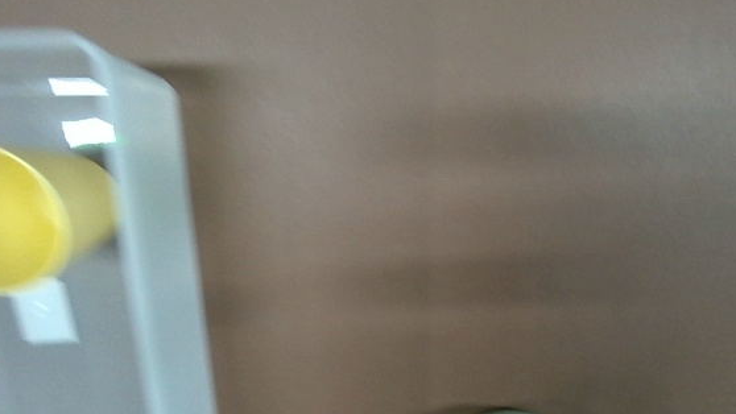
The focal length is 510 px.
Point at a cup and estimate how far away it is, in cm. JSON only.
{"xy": [67, 206], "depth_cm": 26.4}
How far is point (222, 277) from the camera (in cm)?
35.2
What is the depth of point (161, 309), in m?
0.283
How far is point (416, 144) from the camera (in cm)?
33.1
